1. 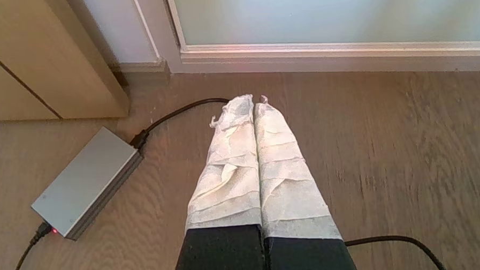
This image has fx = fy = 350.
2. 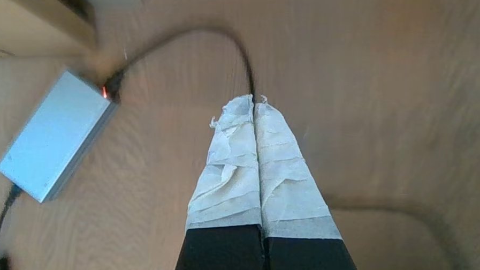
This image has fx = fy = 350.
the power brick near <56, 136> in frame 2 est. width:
11.0 cm
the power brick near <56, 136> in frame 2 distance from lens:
59.2 cm
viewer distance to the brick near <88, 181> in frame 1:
69.4 cm
